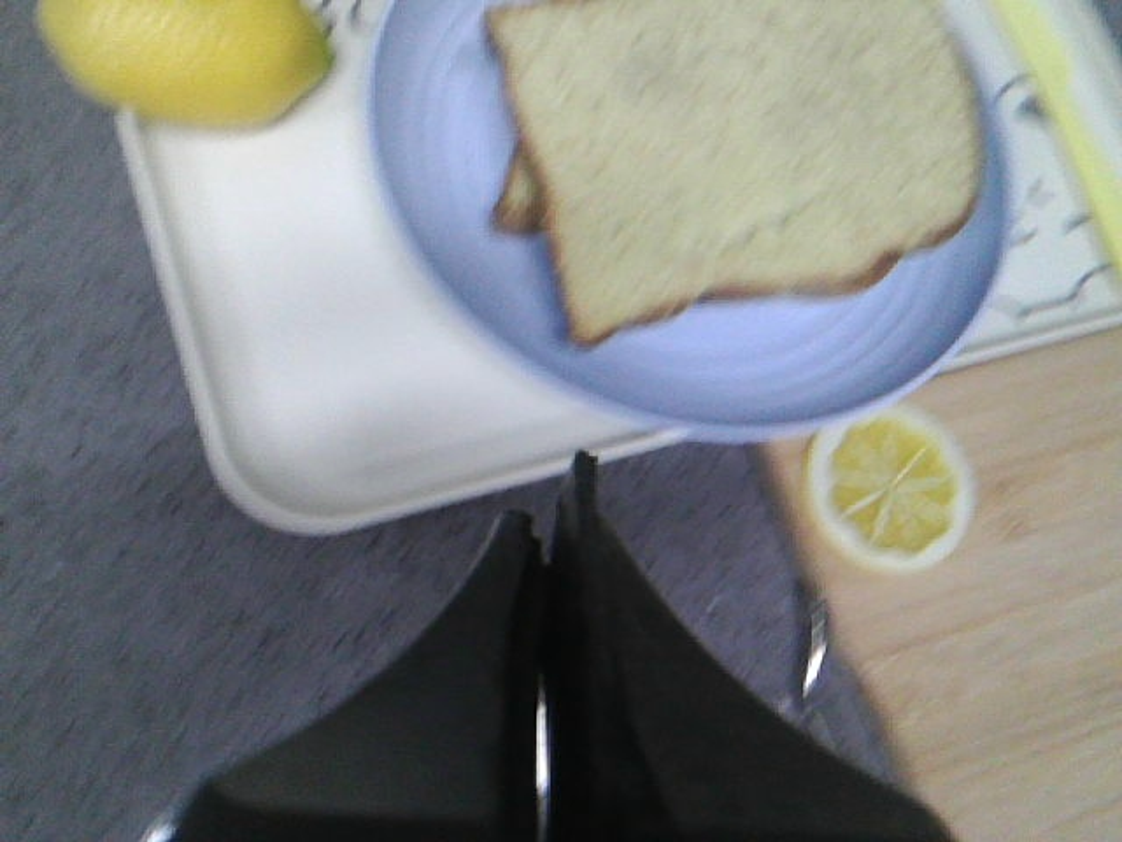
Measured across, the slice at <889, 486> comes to 5.7 cm.
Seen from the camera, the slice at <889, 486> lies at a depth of 28.3 cm.
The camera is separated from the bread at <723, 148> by 26.2 cm.
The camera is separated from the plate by 29.4 cm.
